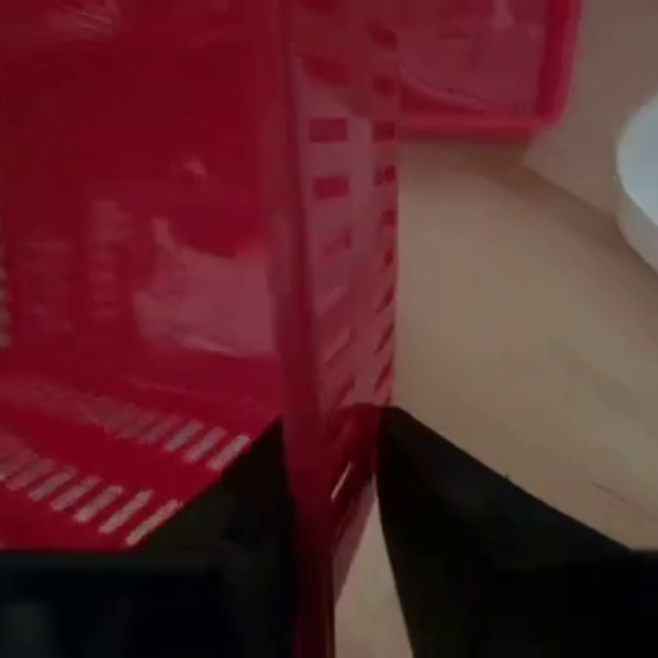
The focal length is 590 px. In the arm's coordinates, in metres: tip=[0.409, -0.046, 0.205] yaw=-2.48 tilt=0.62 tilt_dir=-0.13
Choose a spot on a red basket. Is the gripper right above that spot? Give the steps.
Red basket: at (68, 322)
Spot straight below the gripper: (508, 402)
Error right in the image ≈ -0.114 m
Error up in the image ≈ 0.029 m
Image right, in the arm's axes = (cos(yaw), sin(yaw)) = (cos(-2.48), sin(-2.48)) = (-0.789, -0.614)
Image up, in the arm's axes = (-sin(yaw), cos(yaw)) = (0.614, -0.789)
Move = error right × image right + error up × image up = -0.114 × (-0.789, -0.614) + 0.029 × (0.614, -0.789) = (0.108, 0.047) m
Target = tip + move = (0.409, -0.046) + (0.108, 0.047) = (0.517, 0.001) m
Length of the move = √(0.108² + 0.047²) = 0.118 m
Lined up (within 0.02 m)? 0.118 ≥ 0.02, so no
